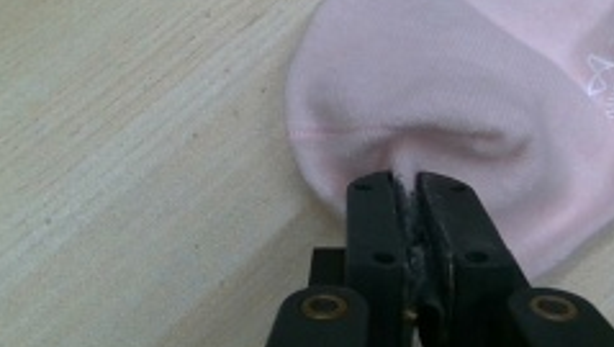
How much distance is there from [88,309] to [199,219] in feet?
0.090

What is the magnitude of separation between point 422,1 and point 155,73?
0.060 m

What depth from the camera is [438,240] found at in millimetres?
80

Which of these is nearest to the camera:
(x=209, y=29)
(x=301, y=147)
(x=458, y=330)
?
(x=458, y=330)

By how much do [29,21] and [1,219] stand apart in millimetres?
45

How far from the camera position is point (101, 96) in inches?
4.91

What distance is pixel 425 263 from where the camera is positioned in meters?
0.084

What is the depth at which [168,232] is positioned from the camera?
0.380 feet

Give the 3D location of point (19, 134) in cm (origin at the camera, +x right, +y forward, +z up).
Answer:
(-6.0, 12.3, 0.8)

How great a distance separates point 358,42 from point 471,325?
0.169 feet

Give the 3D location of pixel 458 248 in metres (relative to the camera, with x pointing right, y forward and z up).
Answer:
(0.021, 0.076, -0.010)

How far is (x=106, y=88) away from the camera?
4.93 inches

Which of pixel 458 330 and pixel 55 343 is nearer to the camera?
pixel 458 330

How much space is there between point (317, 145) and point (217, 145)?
32 millimetres

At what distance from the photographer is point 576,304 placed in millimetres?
67

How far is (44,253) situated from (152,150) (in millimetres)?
29

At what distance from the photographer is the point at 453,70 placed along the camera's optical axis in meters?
0.094

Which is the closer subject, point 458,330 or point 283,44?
point 458,330

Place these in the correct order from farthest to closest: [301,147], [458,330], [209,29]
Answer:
[209,29] → [301,147] → [458,330]

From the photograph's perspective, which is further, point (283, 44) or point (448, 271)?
point (283, 44)

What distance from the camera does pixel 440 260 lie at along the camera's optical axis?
7.9 cm

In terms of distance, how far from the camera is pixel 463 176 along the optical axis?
0.304ft

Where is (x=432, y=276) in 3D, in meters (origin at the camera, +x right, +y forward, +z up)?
(0.019, 0.082, -0.015)
